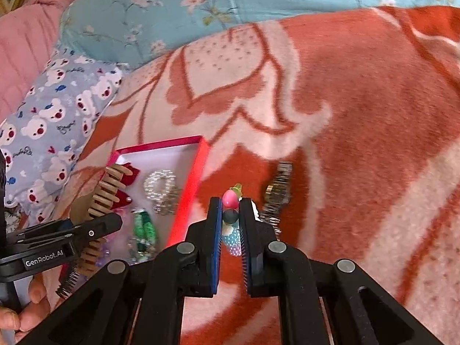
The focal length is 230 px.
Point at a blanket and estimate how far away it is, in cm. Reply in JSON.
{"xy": [402, 184], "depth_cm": 18.3}
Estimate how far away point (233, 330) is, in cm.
17.0
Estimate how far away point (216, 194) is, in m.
0.299
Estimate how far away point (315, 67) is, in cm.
36.6
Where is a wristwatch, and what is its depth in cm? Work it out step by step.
Pixel: (277, 195)
Edges: (264, 193), (289, 200)
Span in pixels = sqrt((289 - 264)^2 + (200 - 193)^2) = 26 px
Real span ≈ 3.2 cm
Distance from the camera = focal length * real span / span in pixels = 230 * 3.2 / 26 = 28.3 cm
